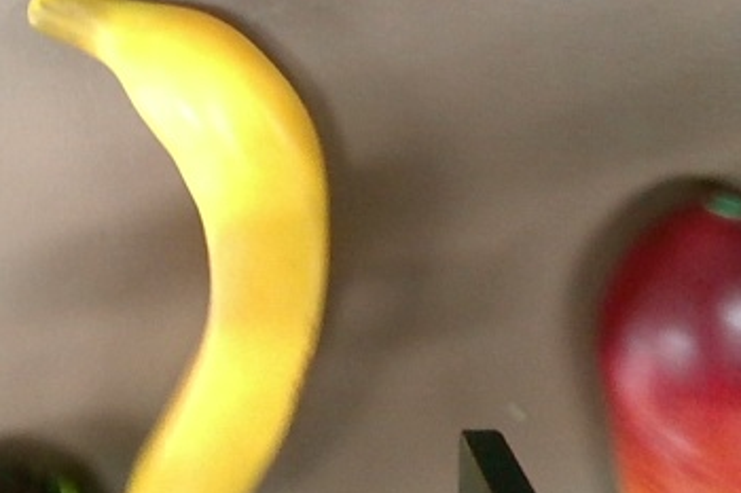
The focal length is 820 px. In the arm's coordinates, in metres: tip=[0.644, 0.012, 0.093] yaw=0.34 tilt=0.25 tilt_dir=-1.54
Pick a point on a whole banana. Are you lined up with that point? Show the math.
Whole banana: pixel (223, 261)
Where the gripper would land: (253, 293)
Error right in the picture: about -0.008 m
Error up in the picture: about 0.008 m
Picture right, in the arm's axes = (cos(yaw), sin(yaw)) = (cos(0.34), sin(0.34)) = (0.943, 0.333)
Picture up, in the arm's axes = (-sin(yaw), cos(yaw)) = (-0.333, 0.943)
Move = error right * picture right + error up * picture up = -0.008 * (0.943, 0.333) + 0.008 * (-0.333, 0.943) = (-0.010, 0.005) m
Target = tip + move = (0.644, 0.012) + (-0.010, 0.005) = (0.634, 0.017) m
Distance to move = sqrt((-0.010)^2 + 0.005^2) = 0.011 m
Lined up (within 0.02 m)? 0.011 < 0.02, so yes
